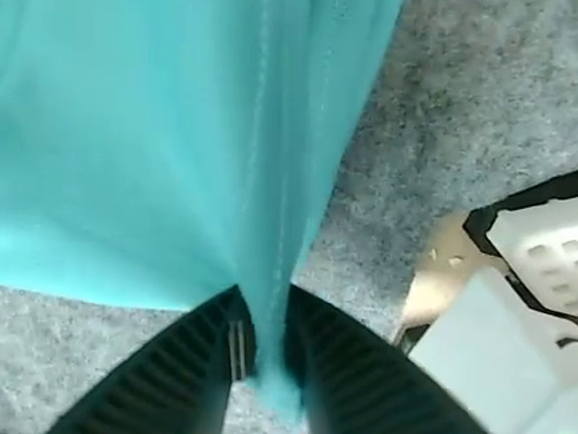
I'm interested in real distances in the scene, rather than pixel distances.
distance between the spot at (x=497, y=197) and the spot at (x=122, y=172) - 0.106 metres
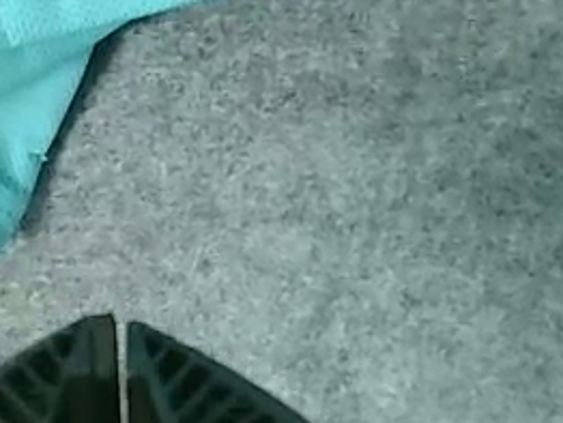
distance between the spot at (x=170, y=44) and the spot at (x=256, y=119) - 0.025 metres
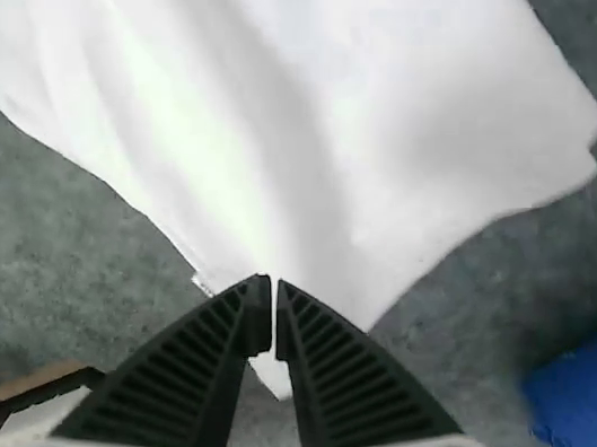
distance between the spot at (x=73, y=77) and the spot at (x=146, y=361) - 0.117 metres
